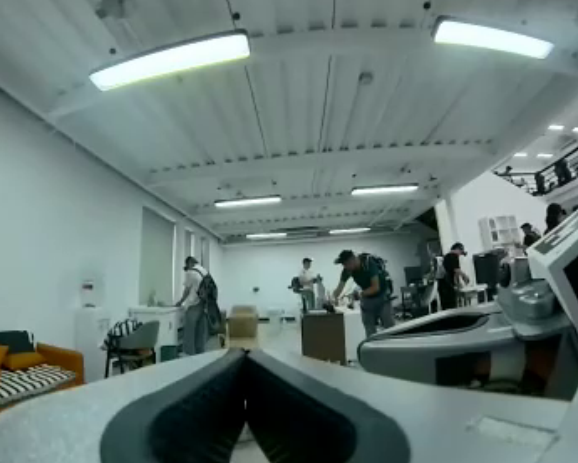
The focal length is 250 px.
1. Would you say the spot at pixel [41, 79] lies more than 3 m from where the camera is?
No.
2. Is the spot at pixel [104, 158] in excess of 1 m from the lens?
Yes.
3. How far is it from the spot at pixel [41, 79] over to the spot at pixel [72, 282] in metres?
Around 2.11 m.
4. Which is farther out, the spot at pixel [148, 254] or the spot at pixel [72, 282]?
The spot at pixel [148, 254].
5. How far away from the viewer does the spot at pixel [121, 118] sit in metres?
Around 2.23 m.
6. Say the depth of the spot at pixel [17, 178]. I need it in metres.
Around 1.45 m.
